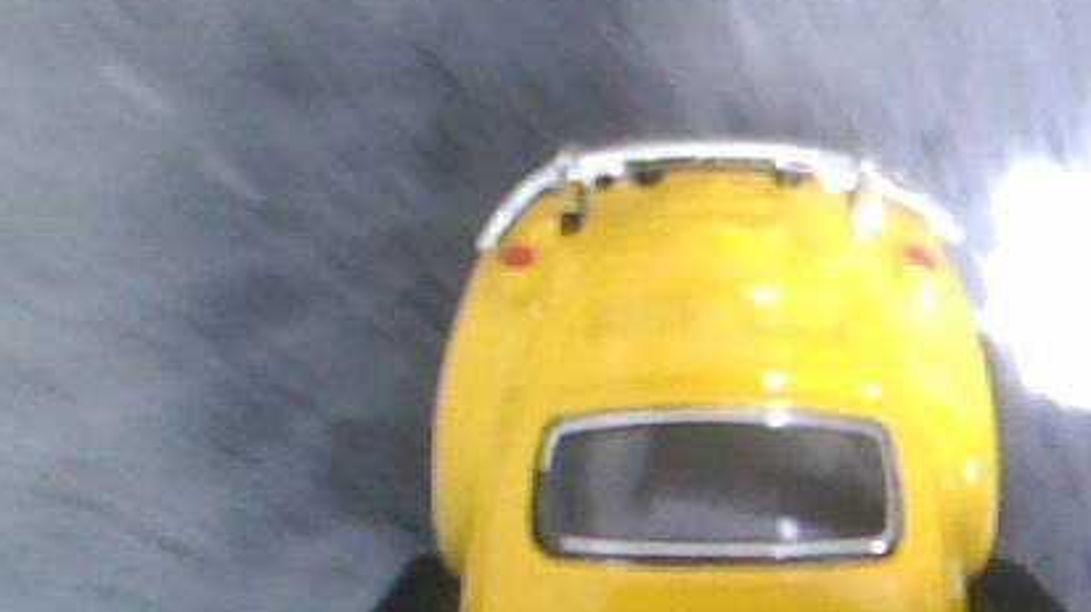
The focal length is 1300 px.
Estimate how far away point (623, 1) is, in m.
0.13
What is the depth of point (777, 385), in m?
0.10
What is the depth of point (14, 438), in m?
0.14
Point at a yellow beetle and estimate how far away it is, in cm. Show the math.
Pixel: (716, 451)
Edge pixels: (462, 590), (962, 590)
Apparent span = 962 - 462 = 500 px
Actual span ≈ 3.8 cm
Distance from the camera = focal length * actual span / apparent span = 1300 * 3.8 / 500 = 9.9 cm
